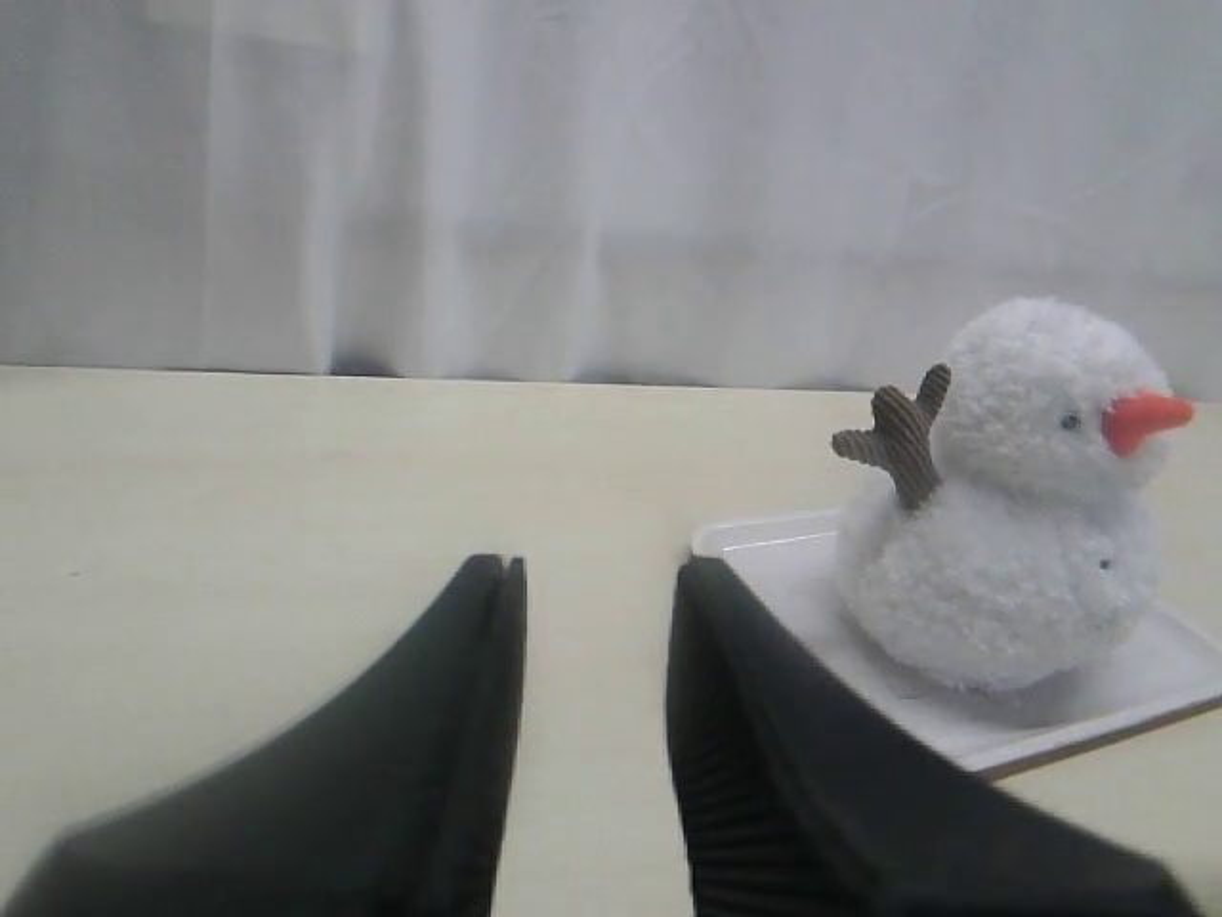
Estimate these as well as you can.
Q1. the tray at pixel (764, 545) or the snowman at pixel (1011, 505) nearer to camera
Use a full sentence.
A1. Between the snowman at pixel (1011, 505) and the tray at pixel (764, 545), the nearer to the camera turns out to be the snowman.

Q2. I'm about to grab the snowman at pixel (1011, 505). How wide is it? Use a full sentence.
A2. The real width of the snowman at pixel (1011, 505) is roughly 17.1 centimeters.

